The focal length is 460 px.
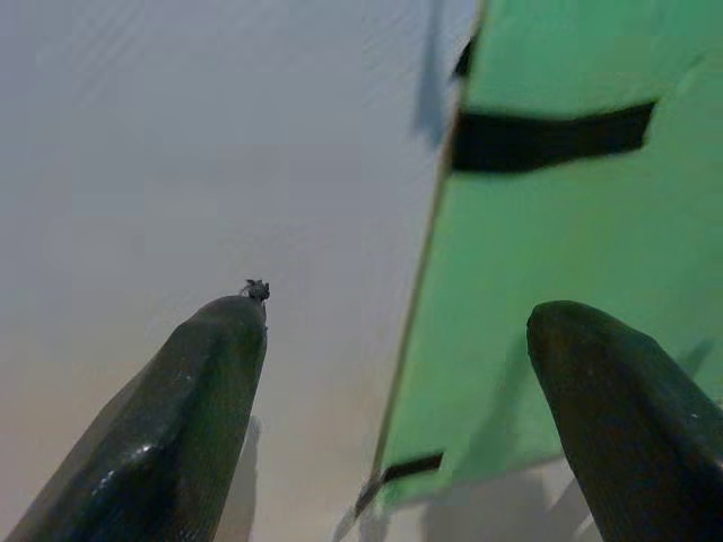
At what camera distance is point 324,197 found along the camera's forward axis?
13.0cm

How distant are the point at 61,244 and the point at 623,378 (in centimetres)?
12.3

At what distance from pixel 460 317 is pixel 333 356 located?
48mm

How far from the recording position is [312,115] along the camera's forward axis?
11.6 cm

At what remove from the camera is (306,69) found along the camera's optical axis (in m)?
0.11

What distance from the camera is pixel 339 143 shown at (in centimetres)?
12.2

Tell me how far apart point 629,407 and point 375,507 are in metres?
0.20

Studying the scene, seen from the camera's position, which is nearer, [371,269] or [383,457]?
[371,269]

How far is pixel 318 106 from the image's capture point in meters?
0.12

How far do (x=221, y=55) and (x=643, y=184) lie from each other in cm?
14.0

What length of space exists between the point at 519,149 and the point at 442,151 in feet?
0.08

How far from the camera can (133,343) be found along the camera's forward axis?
0.14m

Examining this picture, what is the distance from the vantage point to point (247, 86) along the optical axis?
107mm

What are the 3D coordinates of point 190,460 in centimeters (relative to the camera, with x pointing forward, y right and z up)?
(6.2, -2.4, -2.6)

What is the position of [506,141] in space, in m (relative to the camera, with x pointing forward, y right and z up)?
(0.131, 0.040, 0.037)

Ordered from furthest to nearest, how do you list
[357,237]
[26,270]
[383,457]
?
[383,457] → [357,237] → [26,270]

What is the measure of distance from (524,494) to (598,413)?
247mm

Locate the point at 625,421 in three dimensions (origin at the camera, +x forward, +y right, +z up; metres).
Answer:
(0.068, 0.039, -0.023)

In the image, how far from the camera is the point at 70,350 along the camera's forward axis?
0.13 meters

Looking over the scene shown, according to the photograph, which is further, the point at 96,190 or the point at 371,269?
the point at 371,269

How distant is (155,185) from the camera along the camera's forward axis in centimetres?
11.2

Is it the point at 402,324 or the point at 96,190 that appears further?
the point at 402,324

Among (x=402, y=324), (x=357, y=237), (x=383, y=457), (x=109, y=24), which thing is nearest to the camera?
(x=109, y=24)
